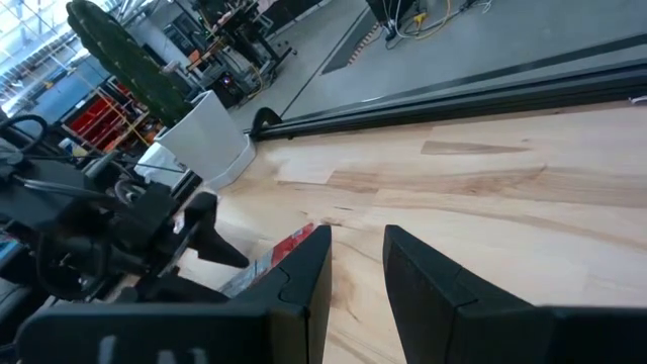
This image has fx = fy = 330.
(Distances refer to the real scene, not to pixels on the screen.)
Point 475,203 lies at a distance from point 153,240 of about 32.1 centimetres.
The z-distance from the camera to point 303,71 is 426.0 centimetres.
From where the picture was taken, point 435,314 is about 6.4 centimetres away.
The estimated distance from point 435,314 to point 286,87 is 439.6 centimetres.
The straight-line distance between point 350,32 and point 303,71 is 76.0 centimetres.
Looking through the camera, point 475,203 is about 25.8 centimetres away.
